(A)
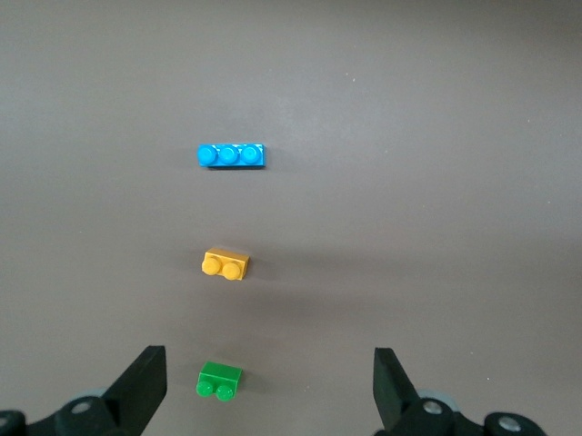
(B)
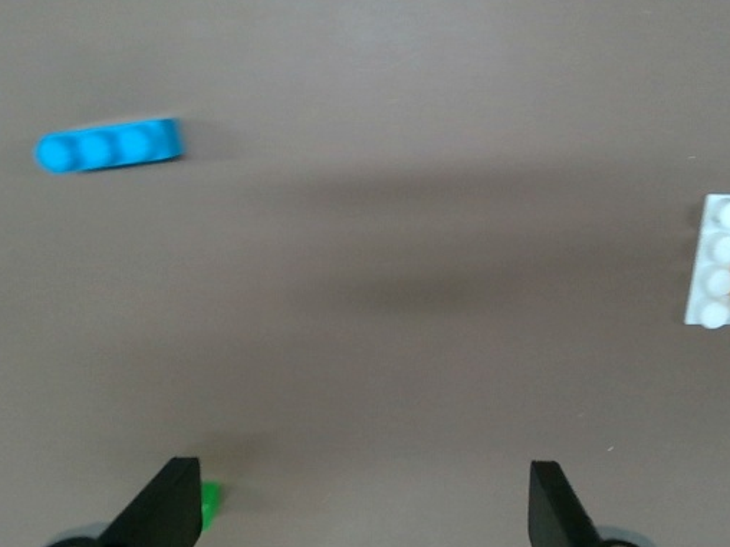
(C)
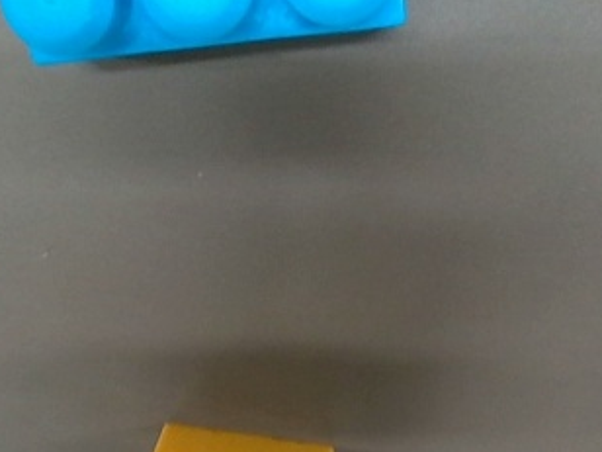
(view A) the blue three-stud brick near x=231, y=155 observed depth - 51 centimetres
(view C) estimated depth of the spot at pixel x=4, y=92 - 24 centimetres
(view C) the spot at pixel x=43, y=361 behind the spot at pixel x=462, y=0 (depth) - 4 centimetres
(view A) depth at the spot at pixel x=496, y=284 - 57 centimetres
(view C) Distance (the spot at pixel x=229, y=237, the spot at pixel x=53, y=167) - 6 centimetres
